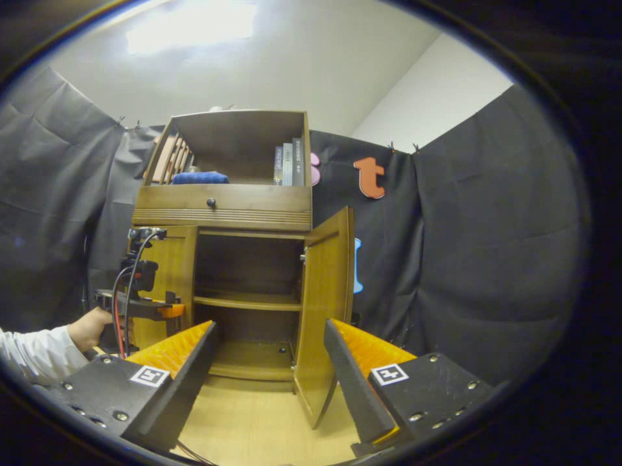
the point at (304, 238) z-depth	56.7cm
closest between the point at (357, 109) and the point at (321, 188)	The point at (321, 188)
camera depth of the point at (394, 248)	103.2cm
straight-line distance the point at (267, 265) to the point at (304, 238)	39.5cm
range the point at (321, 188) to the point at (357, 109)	169.8cm
